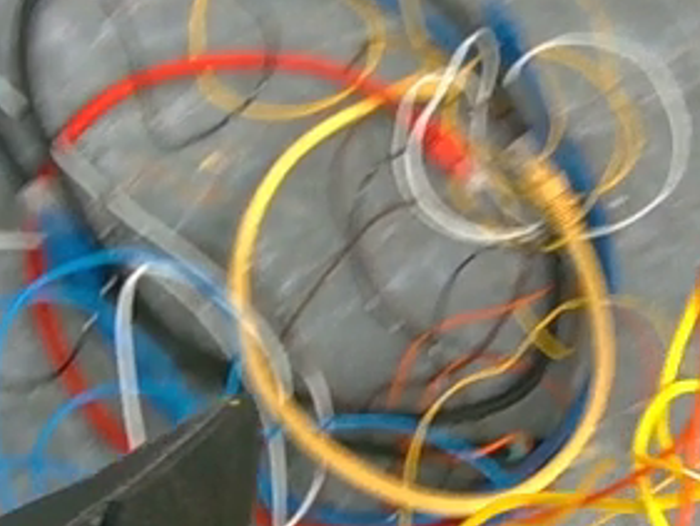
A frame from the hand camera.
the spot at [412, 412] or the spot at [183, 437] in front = The spot at [183, 437].
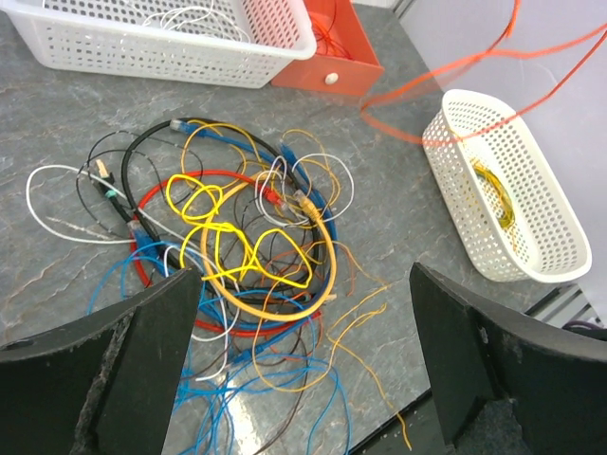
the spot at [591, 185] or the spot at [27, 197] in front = The spot at [27, 197].
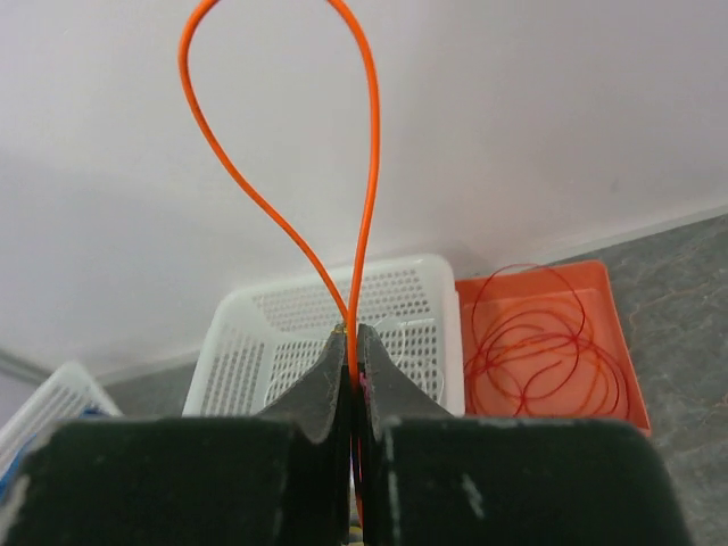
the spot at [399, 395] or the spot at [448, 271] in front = The spot at [399, 395].
